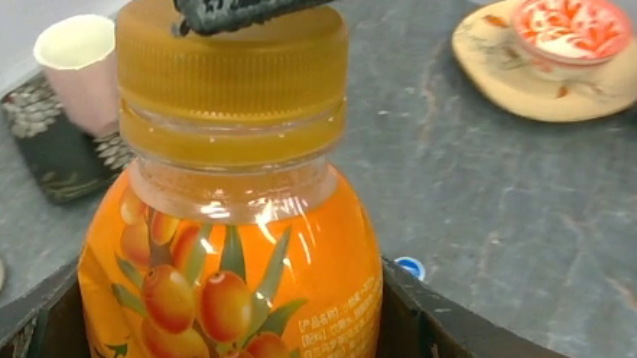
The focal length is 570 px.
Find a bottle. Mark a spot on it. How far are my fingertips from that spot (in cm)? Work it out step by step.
Where the fingertips would meet: pixel (234, 263), depth ≈ 14.9 cm
Bottle: pixel (230, 259), depth ≈ 9.1 cm
Forward = object depth − fingertip depth = 9.1 − 14.9 = -5.8 cm
Right of the fingertips ≈ 0.0 cm
Down from the fingertips ≈ -0.8 cm
Distance = √(forward² + right² + down²) = √((-5.8)² + 0.0² + (-0.8)²) = 5.9 cm
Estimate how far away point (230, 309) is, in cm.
9.0
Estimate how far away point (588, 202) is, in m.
0.533
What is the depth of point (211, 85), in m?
0.083
